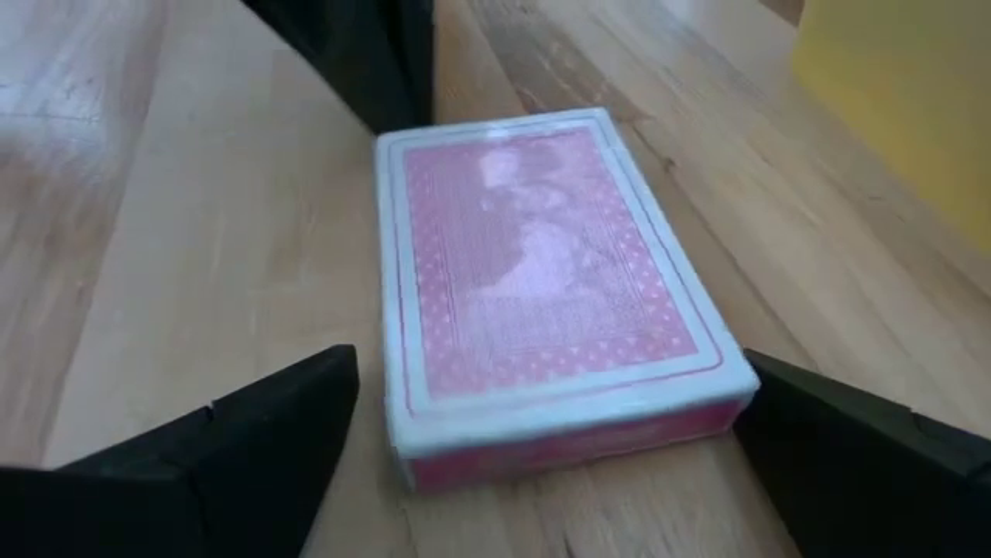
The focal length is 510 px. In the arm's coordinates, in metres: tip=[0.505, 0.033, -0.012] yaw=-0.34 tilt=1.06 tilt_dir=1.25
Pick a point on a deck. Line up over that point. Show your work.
Deck: pixel (542, 295)
Going straight down, the gripper lands at: (545, 366)
Error right in the picture ≈ -0.001 m
Error up in the picture ≈ 0.006 m
Picture right, in the arm's axes = (cos(yaw), sin(yaw)) = (cos(-0.34), sin(-0.34)) = (0.943, -0.333)
Picture up, in the arm's axes = (-sin(yaw), cos(yaw)) = (0.333, 0.943)
Move = error right × picture right + error up × picture up = -0.001 × (0.943, -0.333) + 0.006 × (0.333, 0.943) = (0.001, 0.006) m
Target = tip + move = (0.505, 0.033) + (0.001, 0.006) = (0.506, 0.039) m
Length of the move = √(0.001² + 0.006²) = 0.006 m
Already lined up (within 0.02 m)? 0.006 < 0.02, so yes
